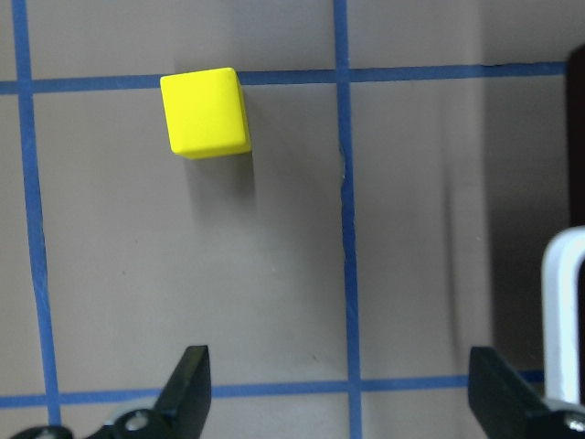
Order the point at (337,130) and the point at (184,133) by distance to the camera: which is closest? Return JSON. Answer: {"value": "point at (184,133)"}
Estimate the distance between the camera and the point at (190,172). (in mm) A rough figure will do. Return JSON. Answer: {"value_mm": 335}
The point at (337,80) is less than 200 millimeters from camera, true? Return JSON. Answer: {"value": false}
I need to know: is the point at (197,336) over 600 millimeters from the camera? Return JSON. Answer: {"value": false}
